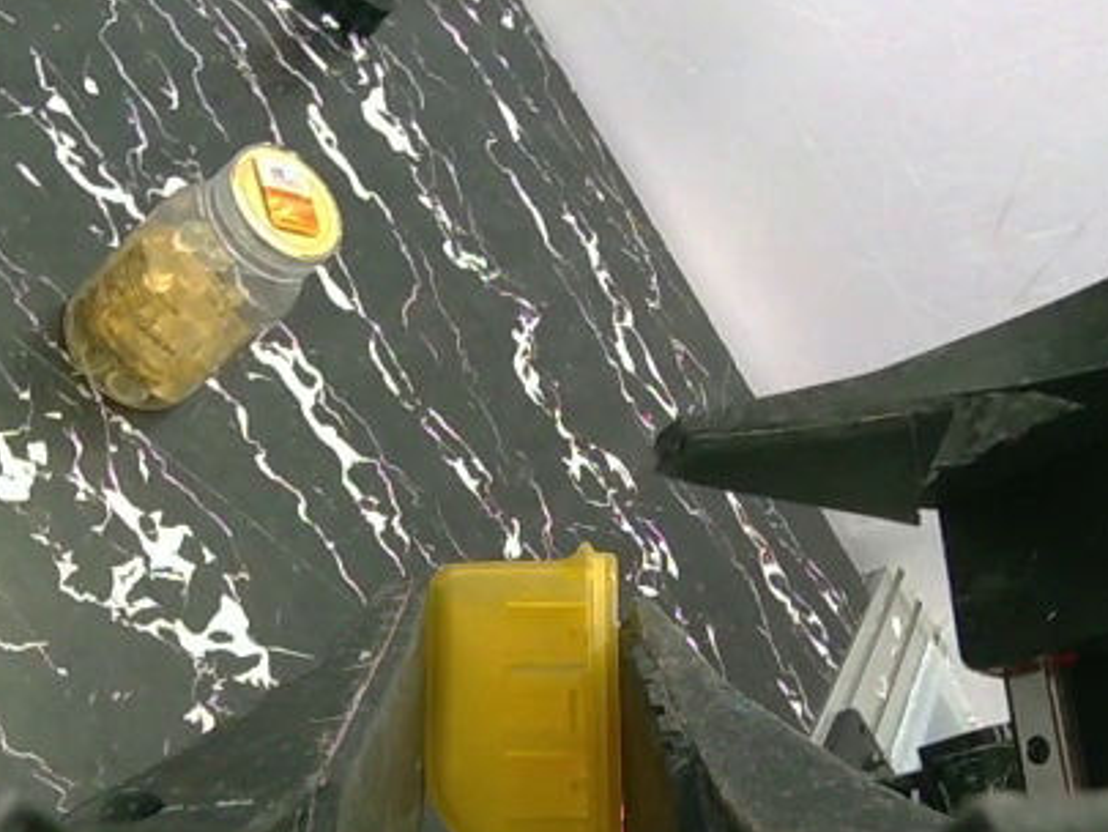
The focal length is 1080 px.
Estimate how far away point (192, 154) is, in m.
0.435
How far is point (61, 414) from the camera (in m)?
0.342
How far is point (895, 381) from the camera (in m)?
0.197
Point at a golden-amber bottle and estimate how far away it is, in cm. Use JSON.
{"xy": [203, 283], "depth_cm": 32.1}
